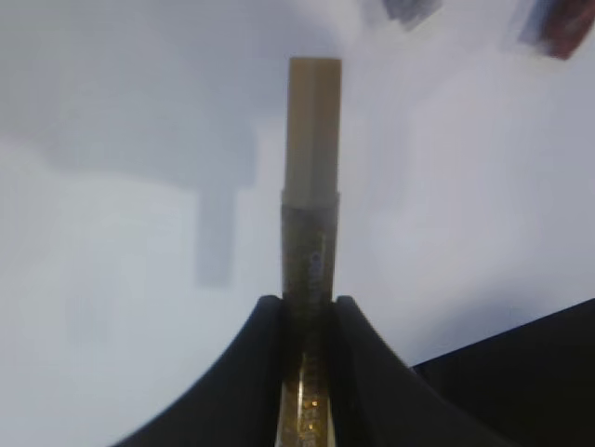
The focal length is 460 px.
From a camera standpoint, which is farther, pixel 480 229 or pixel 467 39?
pixel 480 229

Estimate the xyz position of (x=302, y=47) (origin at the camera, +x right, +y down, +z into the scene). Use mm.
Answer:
(2, -55, 157)

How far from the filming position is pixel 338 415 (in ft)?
0.329

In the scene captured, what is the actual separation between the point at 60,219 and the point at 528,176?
0.191 metres

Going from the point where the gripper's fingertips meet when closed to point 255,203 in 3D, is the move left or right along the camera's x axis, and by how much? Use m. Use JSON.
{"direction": "left", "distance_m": 0.020}

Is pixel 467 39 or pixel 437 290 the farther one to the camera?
pixel 437 290

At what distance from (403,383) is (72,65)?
144 mm

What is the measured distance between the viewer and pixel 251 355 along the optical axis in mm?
88

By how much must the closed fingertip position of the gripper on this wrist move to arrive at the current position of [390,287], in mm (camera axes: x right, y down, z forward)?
(41, 5, 94)

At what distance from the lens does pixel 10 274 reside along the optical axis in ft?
0.645

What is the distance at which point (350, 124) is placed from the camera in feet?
0.567

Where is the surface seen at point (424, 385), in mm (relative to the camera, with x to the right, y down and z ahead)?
(22, 31, 80)

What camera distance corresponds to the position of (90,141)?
0.169 metres

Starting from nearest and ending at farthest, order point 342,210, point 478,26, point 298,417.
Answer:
point 298,417 < point 478,26 < point 342,210

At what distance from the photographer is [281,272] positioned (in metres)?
0.204

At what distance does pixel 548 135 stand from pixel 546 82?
0.072ft

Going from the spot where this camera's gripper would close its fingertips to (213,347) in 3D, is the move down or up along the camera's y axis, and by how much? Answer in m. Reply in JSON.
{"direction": "down", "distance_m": 0.037}

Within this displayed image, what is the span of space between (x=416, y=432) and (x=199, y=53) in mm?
134

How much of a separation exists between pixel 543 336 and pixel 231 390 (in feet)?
0.701

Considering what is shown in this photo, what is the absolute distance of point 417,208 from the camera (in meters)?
0.194

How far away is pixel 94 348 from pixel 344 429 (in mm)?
168

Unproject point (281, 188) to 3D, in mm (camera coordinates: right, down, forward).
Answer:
(-7, -8, 185)

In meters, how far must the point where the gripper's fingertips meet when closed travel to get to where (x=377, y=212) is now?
0.085

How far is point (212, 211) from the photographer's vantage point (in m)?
0.188

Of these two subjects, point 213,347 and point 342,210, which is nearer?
point 342,210

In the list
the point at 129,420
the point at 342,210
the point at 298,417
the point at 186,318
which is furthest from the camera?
the point at 129,420

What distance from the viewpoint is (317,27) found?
0.506 ft
